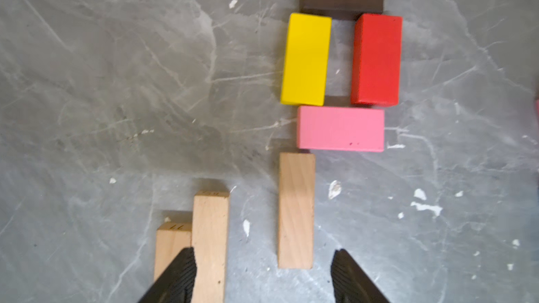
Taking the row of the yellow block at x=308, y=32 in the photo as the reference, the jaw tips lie below it.
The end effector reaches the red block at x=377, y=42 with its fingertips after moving 3.4 inches to the right, 2.6 inches up and 4.4 inches forward.
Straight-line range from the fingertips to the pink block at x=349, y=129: 4.2 inches.
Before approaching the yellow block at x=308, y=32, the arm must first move 1.4 inches to the right and 2.9 inches up.
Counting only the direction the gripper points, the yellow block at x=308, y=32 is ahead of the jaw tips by 4.5 inches.
